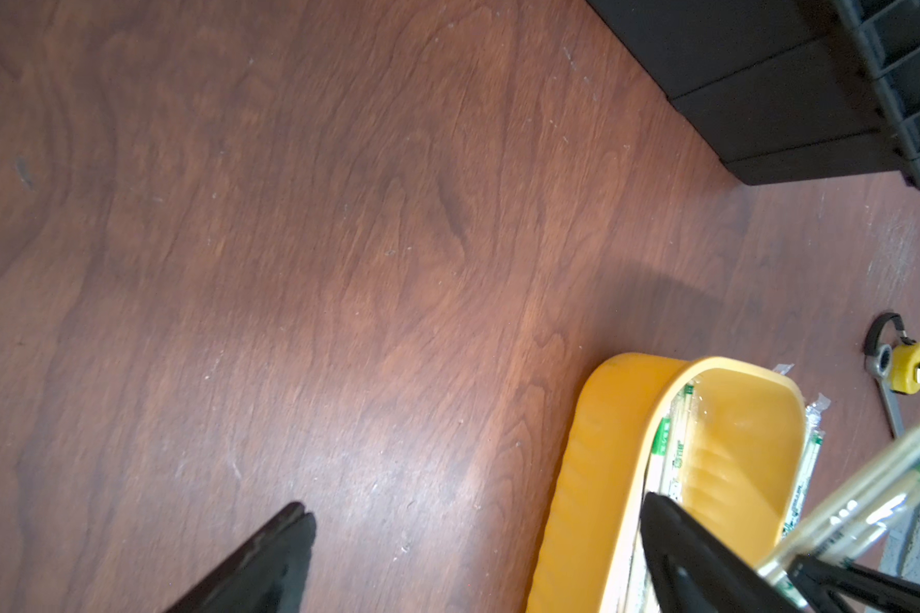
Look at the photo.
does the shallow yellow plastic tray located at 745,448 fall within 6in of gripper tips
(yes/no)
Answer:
No
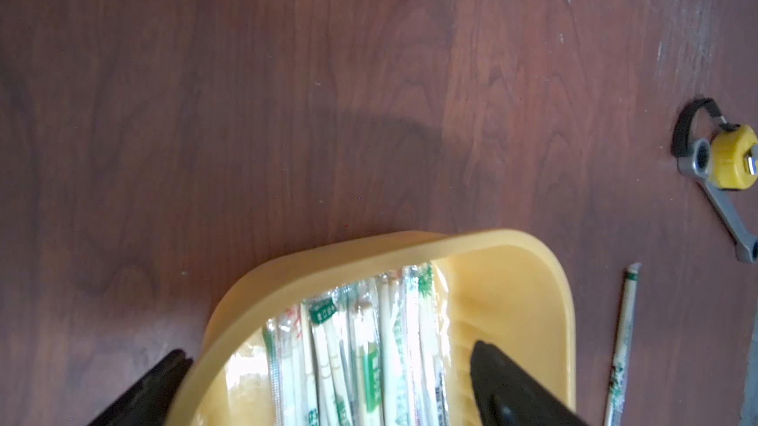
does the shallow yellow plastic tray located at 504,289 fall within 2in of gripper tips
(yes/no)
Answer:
No
